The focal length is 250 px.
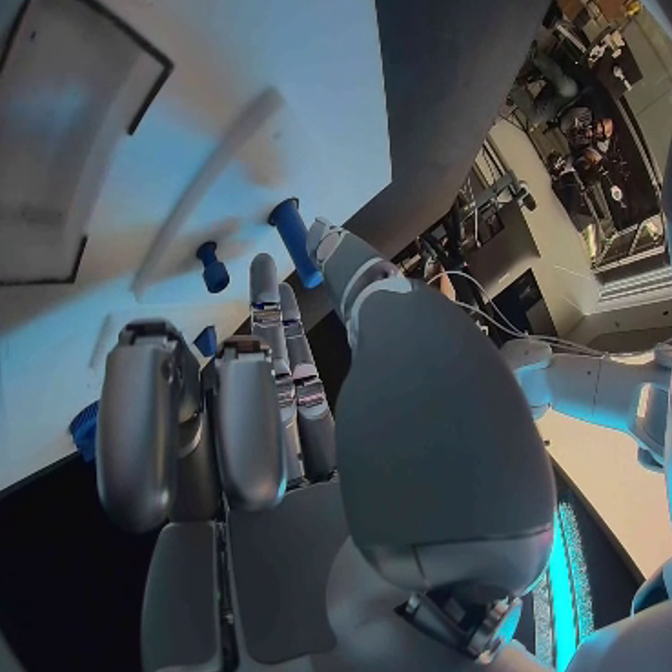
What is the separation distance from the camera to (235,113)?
0.235ft

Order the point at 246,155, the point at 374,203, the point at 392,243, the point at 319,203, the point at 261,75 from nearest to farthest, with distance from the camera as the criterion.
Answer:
the point at 261,75 → the point at 246,155 → the point at 319,203 → the point at 374,203 → the point at 392,243

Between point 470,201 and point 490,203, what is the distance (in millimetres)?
206

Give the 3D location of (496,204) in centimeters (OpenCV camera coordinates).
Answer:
(95.4, -63.6, 120.2)

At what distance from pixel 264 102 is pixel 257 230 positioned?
0.069m

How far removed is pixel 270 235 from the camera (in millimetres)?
152

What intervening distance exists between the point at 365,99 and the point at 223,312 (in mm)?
169

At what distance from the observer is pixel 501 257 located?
124.6 centimetres

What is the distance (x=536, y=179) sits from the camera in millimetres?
2017

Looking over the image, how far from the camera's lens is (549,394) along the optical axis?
1.067 ft

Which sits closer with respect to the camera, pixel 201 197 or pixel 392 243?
pixel 201 197

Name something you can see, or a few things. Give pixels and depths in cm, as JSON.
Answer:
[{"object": "blue peg", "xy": [292, 239], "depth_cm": 13.0}]

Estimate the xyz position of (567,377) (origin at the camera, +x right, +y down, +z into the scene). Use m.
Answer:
(0.389, 0.057, 0.300)

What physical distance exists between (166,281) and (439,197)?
1.399 feet

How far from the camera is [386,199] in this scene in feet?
0.815

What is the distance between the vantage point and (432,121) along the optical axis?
163 millimetres

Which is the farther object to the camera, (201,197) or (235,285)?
(235,285)

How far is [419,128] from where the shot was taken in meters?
0.162
